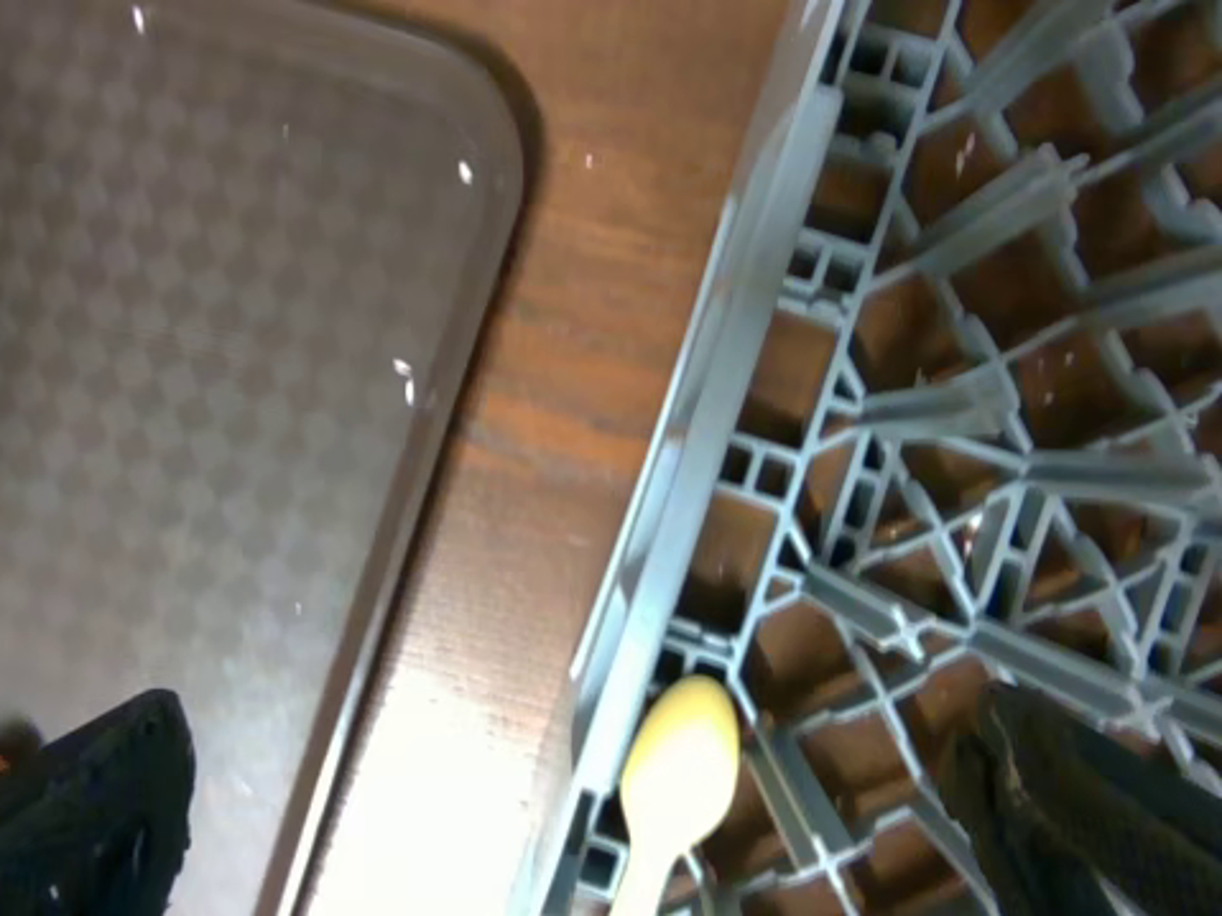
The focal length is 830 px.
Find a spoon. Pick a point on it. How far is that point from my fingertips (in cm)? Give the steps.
Where the fingertips would meet: at (559, 759), depth ≈ 9.5 cm
Spoon: at (679, 776), depth ≈ 24.2 cm
Ahead = object depth − fingertip depth = 24.2 − 9.5 = 14.7 cm
Right of the fingertips ≈ 3.5 cm
Down from the fingertips ≈ 5.9 cm
Distance = √(ahead² + right² + down²) = √(14.7² + 3.5² + 5.9²) = 16.2 cm
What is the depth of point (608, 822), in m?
0.259
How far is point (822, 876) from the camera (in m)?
0.266
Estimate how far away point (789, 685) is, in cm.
27.1
